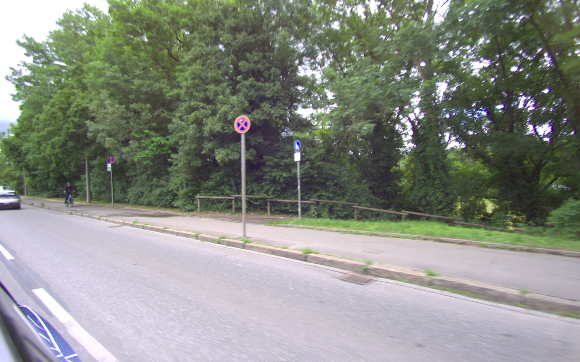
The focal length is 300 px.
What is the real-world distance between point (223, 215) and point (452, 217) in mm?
9653

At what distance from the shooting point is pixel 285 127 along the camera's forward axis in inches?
553

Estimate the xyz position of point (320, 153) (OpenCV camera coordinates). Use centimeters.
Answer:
(160, -117, 1373)

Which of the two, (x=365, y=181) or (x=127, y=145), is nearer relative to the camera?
(x=127, y=145)

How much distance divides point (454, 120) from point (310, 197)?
367 inches

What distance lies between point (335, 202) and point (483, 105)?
48.7 feet

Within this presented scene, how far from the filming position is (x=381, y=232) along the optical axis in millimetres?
7451

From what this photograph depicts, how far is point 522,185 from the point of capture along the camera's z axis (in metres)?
17.1

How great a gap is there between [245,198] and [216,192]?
6.28 feet

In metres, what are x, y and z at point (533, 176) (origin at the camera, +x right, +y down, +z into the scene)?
(13.81, -0.18, 16.76)

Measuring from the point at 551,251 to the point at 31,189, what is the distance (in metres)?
65.5

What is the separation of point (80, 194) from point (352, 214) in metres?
29.4

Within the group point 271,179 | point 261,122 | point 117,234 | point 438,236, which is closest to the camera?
point 438,236

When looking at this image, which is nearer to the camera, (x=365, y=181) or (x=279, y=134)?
(x=279, y=134)

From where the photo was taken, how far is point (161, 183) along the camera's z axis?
53.0 feet

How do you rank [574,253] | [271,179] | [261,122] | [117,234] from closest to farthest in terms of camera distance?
[574,253] < [117,234] < [261,122] < [271,179]

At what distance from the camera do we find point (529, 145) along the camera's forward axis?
14069 mm

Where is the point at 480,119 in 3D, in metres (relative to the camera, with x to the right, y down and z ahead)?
(13.55, -4.11, 20.98)

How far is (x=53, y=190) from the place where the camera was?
41.9m

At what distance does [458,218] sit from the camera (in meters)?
12.8

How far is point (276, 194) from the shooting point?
14.0 meters

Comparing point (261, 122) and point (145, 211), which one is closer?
point (261, 122)

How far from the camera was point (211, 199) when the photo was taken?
13931 mm
